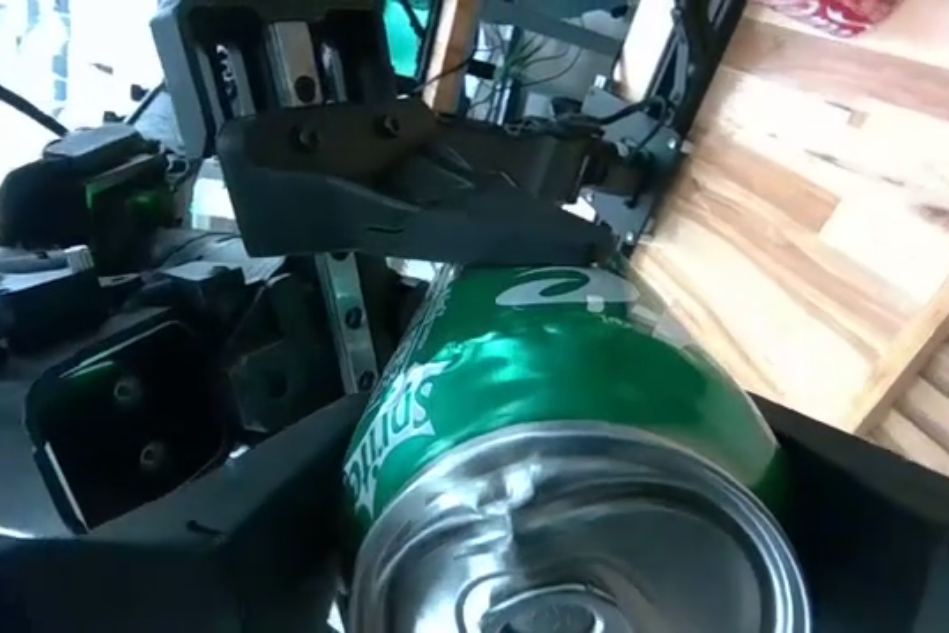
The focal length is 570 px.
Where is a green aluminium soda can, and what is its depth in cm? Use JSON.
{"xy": [563, 462], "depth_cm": 6.8}
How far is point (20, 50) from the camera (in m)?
3.615
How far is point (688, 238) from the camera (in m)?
0.576
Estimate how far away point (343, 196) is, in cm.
12.8
